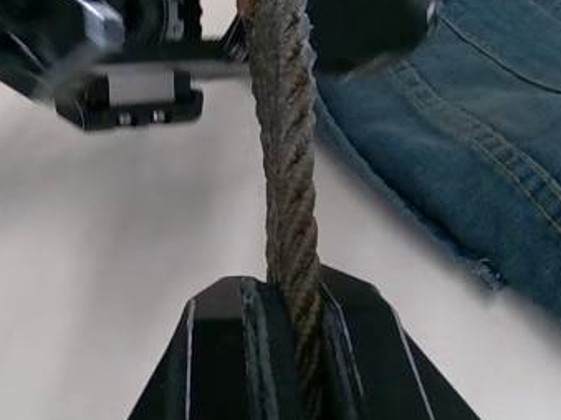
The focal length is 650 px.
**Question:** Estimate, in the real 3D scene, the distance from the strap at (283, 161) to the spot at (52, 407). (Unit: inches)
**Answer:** 8.0 in.

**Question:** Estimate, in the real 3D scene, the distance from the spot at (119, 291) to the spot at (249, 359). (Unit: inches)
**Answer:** 8.5 in.

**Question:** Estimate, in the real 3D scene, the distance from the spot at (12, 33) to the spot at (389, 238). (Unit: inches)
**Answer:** 6.3 in.

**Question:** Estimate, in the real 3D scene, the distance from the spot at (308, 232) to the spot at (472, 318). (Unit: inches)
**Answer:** 7.0 in.

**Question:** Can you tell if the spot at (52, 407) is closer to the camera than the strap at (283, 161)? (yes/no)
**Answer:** No.

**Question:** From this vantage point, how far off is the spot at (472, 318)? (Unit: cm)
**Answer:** 23.8 cm.

